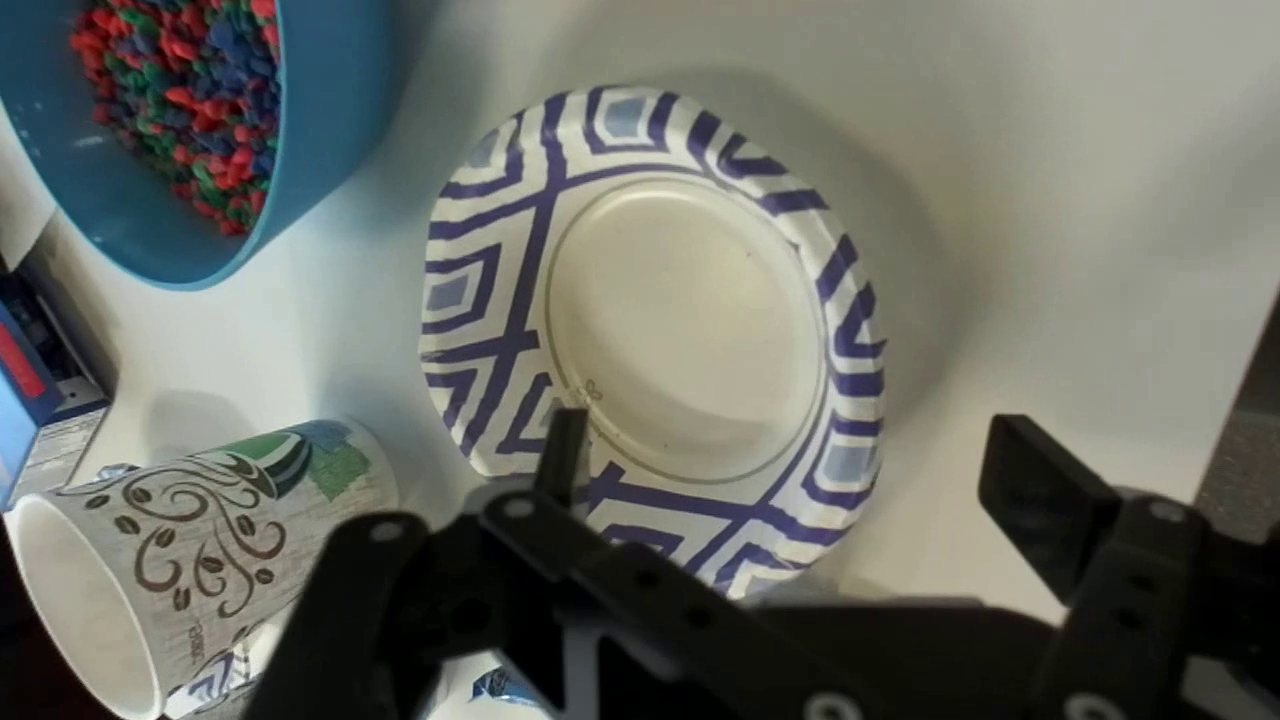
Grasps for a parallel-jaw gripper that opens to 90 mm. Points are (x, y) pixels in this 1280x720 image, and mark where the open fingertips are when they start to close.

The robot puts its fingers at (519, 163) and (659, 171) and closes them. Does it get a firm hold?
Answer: No

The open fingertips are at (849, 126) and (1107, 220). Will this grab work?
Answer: No

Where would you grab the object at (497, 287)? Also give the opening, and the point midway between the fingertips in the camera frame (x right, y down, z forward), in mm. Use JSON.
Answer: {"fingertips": [[533, 89], [612, 225]], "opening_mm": 48, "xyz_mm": [-22, -63, 225]}

